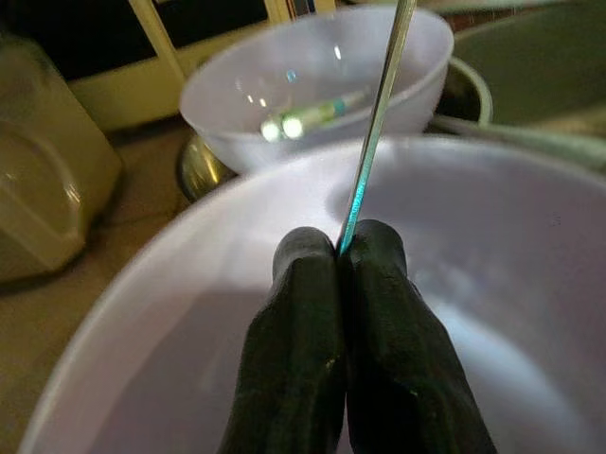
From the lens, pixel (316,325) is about 6.0 cm away.
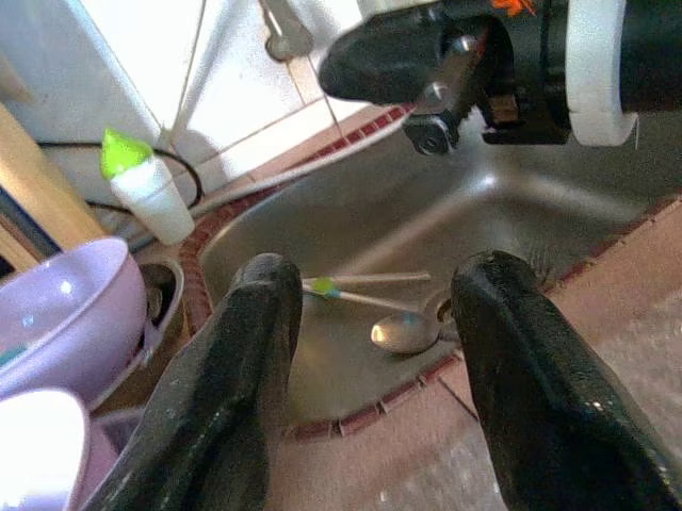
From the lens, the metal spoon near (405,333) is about 41.8 cm away.
